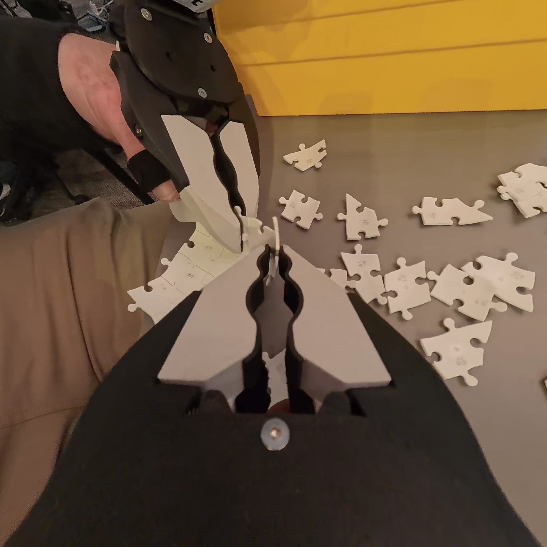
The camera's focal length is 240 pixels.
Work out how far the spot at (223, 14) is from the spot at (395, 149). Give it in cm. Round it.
17 centimeters.
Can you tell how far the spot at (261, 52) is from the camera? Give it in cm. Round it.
19 centimeters.
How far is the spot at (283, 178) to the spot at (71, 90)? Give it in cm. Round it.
16 centimeters.
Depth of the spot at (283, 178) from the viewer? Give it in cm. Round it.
22 centimeters.
